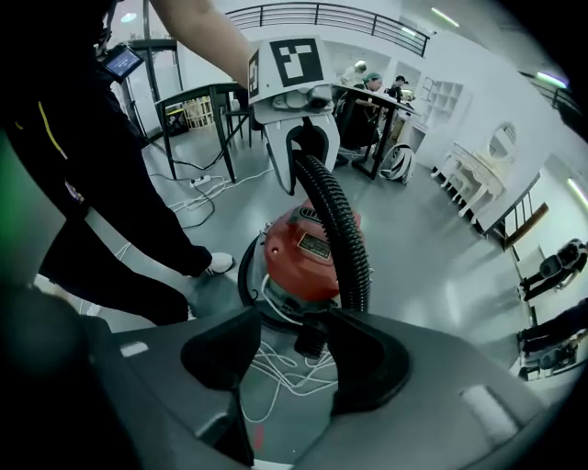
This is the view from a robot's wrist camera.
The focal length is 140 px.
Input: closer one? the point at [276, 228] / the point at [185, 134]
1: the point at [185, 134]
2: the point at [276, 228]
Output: 2
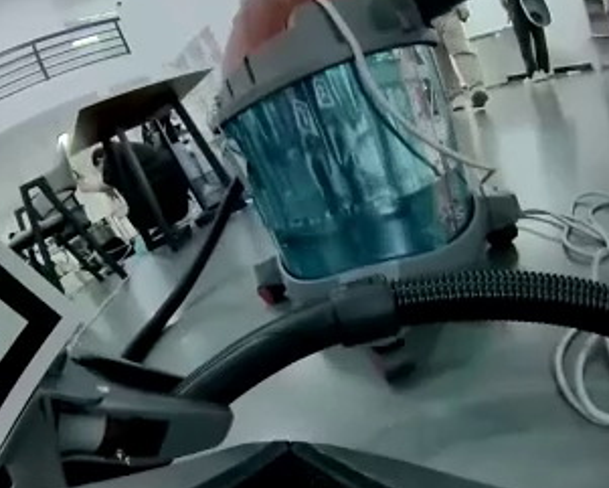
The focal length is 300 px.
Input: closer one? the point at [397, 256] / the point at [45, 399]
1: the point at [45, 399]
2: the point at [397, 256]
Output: 1
